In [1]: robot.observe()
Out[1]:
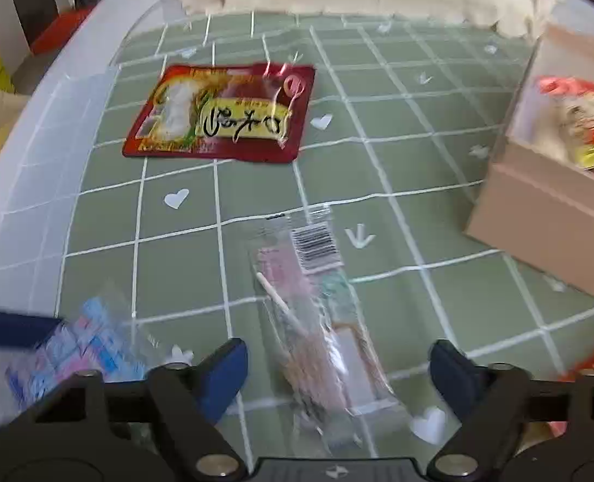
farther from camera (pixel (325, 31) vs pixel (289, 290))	Pixel (325, 31)
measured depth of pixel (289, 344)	17.1 centimeters
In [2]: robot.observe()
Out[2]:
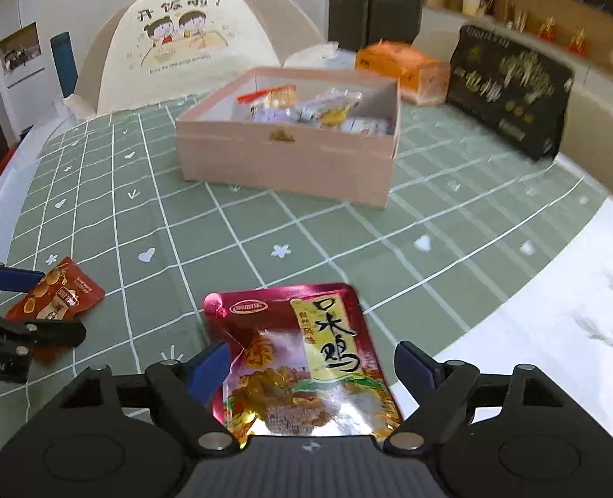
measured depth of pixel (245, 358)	16.5 centimeters
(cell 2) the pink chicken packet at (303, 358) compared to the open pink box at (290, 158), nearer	The pink chicken packet
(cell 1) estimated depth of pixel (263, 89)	26.3 centimeters
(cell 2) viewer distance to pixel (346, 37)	171.0 centimeters
